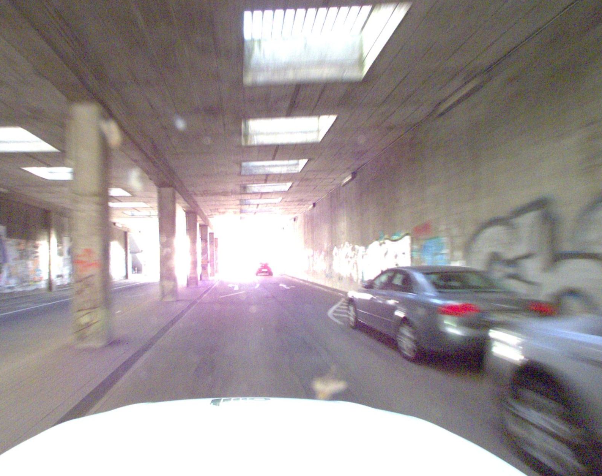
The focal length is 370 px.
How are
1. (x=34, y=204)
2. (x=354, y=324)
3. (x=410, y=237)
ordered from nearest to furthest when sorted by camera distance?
(x=354, y=324) < (x=410, y=237) < (x=34, y=204)

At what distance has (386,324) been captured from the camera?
6.56 meters

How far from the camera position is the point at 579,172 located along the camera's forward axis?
19.7ft

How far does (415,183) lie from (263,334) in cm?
607

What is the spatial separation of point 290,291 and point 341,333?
10612 millimetres

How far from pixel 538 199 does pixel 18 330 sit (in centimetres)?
1082

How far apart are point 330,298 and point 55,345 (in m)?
10.6

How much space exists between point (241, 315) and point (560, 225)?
6.92 metres

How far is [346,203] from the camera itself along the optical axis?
17.0m

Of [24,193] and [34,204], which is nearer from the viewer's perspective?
[24,193]

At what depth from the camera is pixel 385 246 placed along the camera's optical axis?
1273 cm

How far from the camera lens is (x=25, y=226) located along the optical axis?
1627cm

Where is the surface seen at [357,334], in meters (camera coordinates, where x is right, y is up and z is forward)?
(1.08, -1.93, 7.69)

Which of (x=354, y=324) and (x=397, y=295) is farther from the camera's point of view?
(x=354, y=324)

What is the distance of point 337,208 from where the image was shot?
18464 millimetres

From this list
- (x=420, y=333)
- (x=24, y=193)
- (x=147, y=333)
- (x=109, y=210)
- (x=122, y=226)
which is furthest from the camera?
(x=122, y=226)

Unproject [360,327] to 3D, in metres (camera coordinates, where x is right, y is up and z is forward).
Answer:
(1.23, -1.98, 8.44)

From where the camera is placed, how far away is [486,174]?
797 centimetres

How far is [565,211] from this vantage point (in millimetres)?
6207

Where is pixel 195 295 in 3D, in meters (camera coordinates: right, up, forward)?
(-4.36, -2.32, 14.44)

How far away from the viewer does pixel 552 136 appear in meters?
6.46

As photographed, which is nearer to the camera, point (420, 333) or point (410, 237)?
point (420, 333)

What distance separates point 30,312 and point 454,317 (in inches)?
494
